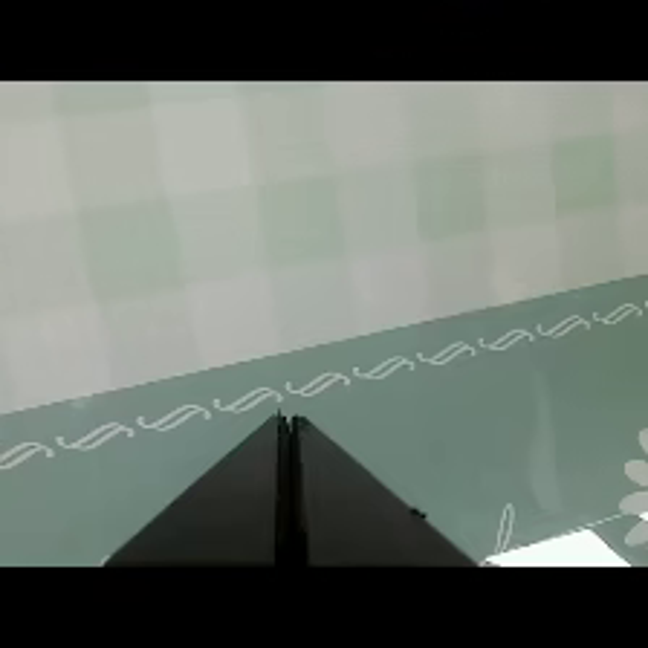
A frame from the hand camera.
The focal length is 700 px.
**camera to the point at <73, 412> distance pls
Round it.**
Somewhere near 30 cm.

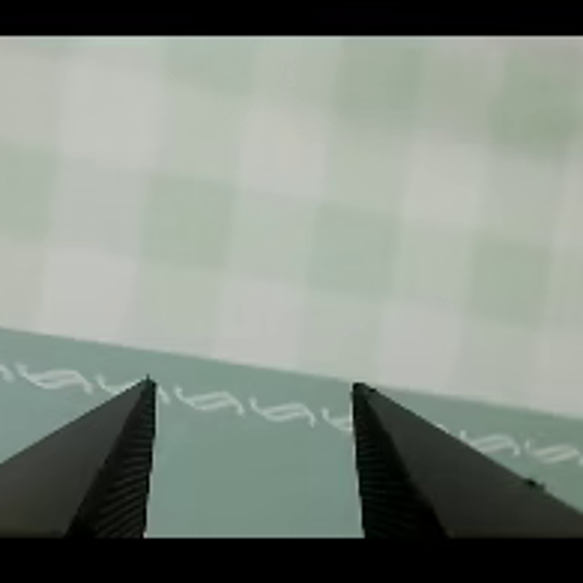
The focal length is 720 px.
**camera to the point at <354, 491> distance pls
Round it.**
Somewhere near 34 cm.

